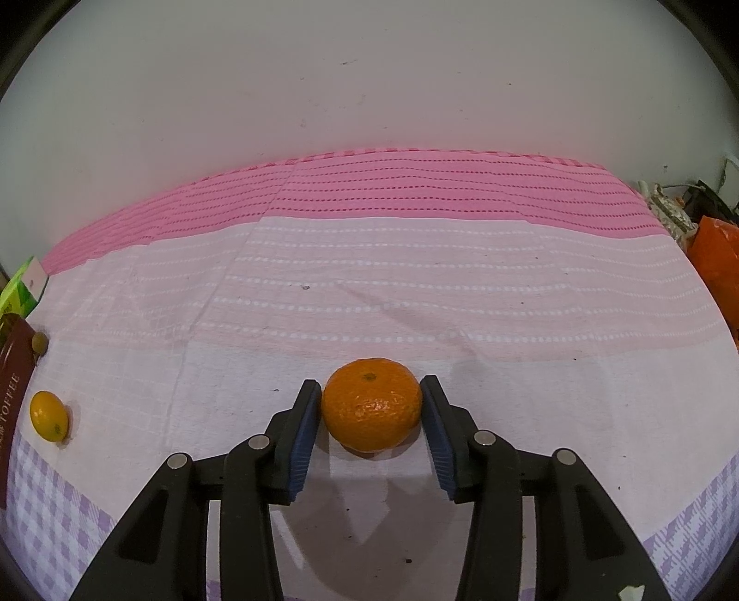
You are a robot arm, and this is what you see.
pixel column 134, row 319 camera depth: 162 mm
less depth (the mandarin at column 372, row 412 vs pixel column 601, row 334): The mandarin at column 372, row 412
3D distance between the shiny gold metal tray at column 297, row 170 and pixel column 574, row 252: Not found
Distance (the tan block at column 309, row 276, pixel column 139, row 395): Not visible
